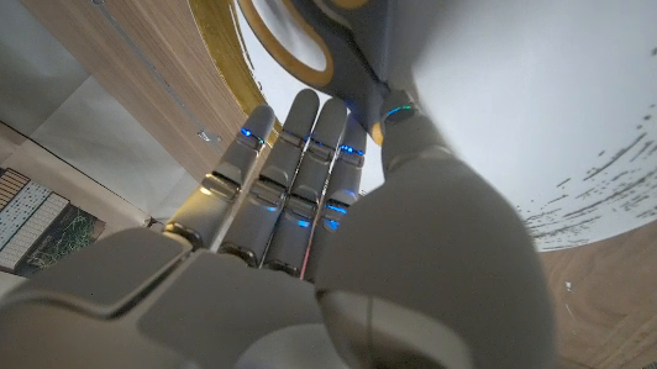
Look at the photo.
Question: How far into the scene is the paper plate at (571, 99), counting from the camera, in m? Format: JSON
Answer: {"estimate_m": 0.114}

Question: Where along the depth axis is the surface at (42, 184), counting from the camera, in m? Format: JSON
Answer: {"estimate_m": 0.463}

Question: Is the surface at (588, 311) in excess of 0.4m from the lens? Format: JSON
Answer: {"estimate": false}

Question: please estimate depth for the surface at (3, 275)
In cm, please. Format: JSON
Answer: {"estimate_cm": 43.9}

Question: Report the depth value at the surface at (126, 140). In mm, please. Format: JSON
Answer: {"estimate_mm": 560}

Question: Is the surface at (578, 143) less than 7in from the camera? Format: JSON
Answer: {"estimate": true}

